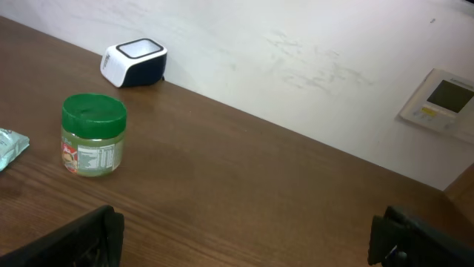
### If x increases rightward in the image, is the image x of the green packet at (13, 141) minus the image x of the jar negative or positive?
negative

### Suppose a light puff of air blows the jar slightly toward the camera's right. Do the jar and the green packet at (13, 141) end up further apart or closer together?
further apart

